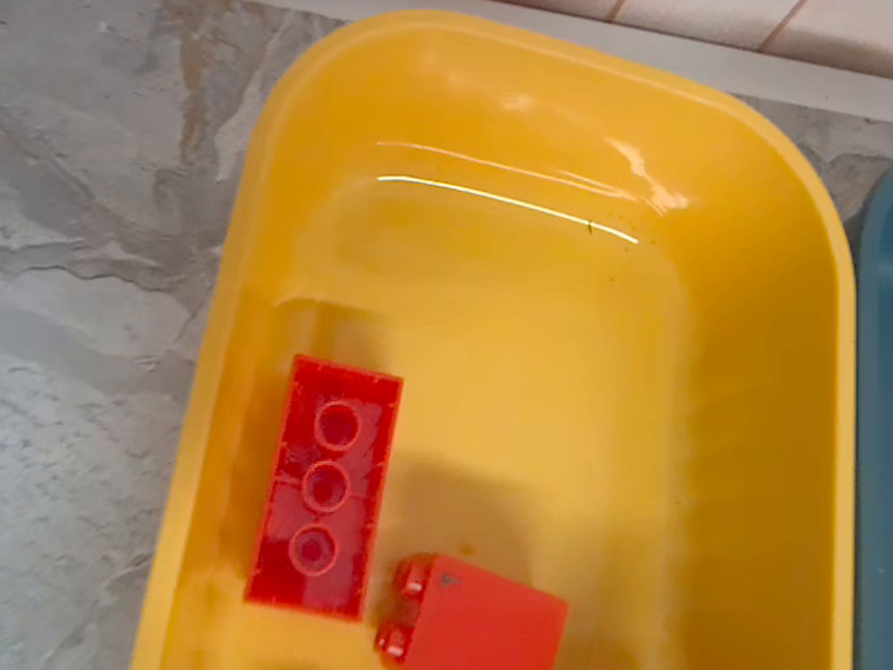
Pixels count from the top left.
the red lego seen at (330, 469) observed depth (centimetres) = 22
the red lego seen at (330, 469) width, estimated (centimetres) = 3
